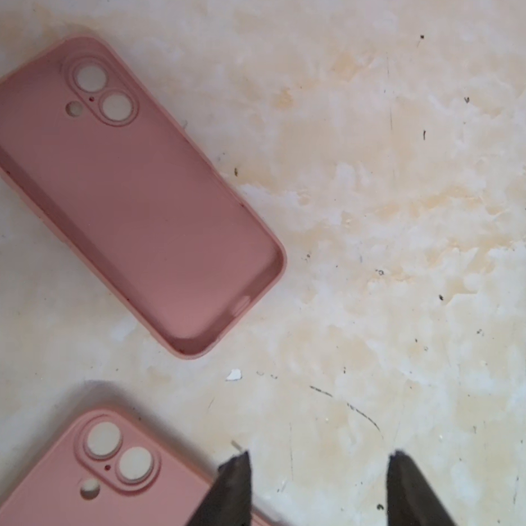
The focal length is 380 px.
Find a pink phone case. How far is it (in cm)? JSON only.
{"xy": [122, 185], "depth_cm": 18.8}
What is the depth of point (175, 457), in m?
0.177
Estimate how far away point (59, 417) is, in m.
0.169
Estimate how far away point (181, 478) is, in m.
0.180
